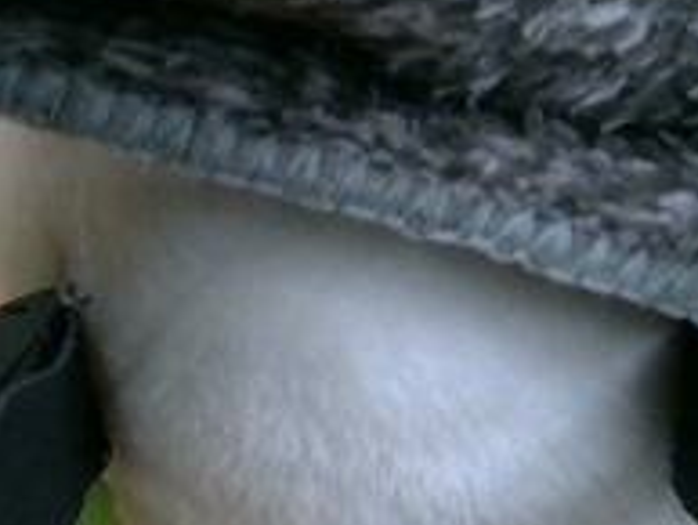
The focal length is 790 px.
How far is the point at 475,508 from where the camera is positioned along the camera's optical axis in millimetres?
80

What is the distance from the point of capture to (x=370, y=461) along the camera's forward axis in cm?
7.8

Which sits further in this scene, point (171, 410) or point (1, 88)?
point (171, 410)

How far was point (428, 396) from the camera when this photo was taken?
0.255 ft

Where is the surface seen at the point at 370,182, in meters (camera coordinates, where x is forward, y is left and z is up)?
(0.069, -0.002, 0.007)

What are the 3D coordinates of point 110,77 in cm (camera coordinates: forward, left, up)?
(6.4, 2.0, 1.5)

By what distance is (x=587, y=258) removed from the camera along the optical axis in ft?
0.250

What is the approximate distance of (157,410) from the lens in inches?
3.32

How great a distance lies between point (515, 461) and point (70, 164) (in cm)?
5.8

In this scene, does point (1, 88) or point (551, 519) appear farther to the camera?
point (551, 519)

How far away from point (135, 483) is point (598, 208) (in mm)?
59

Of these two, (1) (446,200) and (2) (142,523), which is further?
(2) (142,523)

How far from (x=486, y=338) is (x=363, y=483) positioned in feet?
0.062

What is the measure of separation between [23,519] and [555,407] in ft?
0.178

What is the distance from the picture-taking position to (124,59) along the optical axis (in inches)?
2.53

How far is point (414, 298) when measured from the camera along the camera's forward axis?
0.250 ft

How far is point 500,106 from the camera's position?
7.4 cm

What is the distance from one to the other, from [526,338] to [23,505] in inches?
2.04

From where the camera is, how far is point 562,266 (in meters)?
0.076

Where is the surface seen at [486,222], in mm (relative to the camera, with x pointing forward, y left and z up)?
(73, -12, 3)
